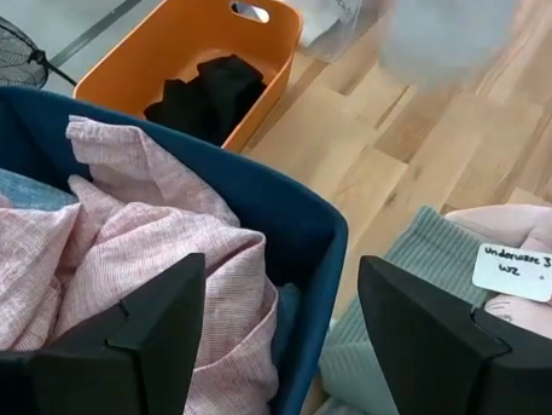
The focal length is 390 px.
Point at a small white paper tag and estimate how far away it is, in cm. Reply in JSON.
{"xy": [515, 271], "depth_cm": 28.9}
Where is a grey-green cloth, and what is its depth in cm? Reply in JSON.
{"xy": [434, 248], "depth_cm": 32.4}
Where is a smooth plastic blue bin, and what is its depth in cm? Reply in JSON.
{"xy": [5, 132], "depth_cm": 29.2}
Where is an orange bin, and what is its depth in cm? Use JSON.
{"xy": [192, 32], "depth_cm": 43.3}
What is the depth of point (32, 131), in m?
0.299
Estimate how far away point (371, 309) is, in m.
0.095
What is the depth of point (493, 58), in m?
0.427
